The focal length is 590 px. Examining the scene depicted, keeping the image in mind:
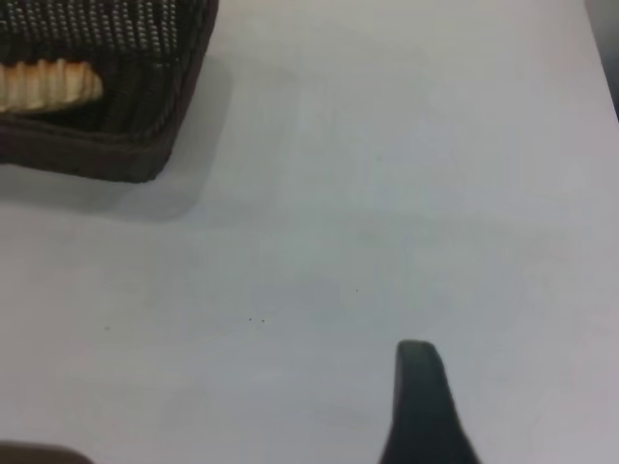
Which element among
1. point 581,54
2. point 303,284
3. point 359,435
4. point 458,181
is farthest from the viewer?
point 581,54

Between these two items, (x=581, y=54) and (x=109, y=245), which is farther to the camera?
(x=581, y=54)

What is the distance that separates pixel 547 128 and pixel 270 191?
0.28 meters

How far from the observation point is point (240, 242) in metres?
0.49

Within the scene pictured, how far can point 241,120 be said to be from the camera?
566 mm

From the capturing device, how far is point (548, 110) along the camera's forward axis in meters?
0.59

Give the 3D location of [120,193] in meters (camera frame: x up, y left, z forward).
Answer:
(0.038, 0.160, 0.514)

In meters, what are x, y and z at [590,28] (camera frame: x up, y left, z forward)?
(0.234, -0.321, 0.665)

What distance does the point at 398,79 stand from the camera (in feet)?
1.99

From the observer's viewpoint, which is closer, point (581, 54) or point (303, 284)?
point (303, 284)

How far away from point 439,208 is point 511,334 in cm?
12.6

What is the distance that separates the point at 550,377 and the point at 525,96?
29.7 cm

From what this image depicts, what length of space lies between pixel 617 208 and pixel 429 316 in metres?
0.21

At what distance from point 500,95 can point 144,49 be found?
36.0cm

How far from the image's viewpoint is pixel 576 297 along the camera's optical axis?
0.48m

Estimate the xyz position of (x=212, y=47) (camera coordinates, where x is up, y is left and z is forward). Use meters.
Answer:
(0.197, 0.096, 0.615)

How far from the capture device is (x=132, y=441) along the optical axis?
40.7 centimetres

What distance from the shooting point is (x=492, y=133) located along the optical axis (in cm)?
57.4

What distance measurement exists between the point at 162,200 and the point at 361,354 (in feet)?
0.71

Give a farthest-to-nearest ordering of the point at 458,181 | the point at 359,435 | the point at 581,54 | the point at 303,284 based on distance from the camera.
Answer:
the point at 581,54 > the point at 458,181 > the point at 303,284 > the point at 359,435

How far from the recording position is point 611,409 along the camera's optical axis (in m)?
0.44

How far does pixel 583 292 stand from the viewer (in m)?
0.49

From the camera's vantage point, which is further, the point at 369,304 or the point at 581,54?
the point at 581,54
